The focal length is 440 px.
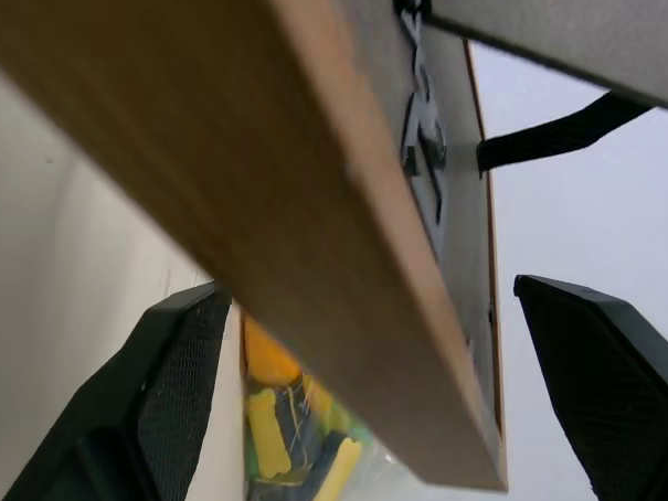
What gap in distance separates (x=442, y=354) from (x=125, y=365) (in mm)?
56

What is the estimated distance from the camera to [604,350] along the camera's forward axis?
0.070m

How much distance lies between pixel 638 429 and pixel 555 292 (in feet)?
0.099

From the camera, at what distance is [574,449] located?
81 mm

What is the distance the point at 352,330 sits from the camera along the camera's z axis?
0.081 meters

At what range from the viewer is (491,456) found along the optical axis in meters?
0.125

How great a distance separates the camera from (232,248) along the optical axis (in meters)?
0.070

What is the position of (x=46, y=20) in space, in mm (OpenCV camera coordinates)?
(-33, -27, 49)

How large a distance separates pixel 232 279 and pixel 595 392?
2.55 inches

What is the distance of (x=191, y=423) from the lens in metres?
0.079

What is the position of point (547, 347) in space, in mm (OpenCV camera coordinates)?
(44, 20, 89)

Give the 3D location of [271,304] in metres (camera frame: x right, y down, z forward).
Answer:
(-0.012, 0.010, 0.080)

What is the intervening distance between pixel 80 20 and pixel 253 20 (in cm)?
2.0

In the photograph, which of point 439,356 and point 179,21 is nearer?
point 179,21

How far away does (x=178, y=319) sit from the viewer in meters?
0.074

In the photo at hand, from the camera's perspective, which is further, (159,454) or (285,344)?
(285,344)

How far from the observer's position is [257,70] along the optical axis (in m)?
0.049

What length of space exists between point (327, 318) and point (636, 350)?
49 millimetres

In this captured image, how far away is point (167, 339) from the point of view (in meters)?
0.069

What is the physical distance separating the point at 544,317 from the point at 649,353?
0.087ft

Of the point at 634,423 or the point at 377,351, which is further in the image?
the point at 377,351
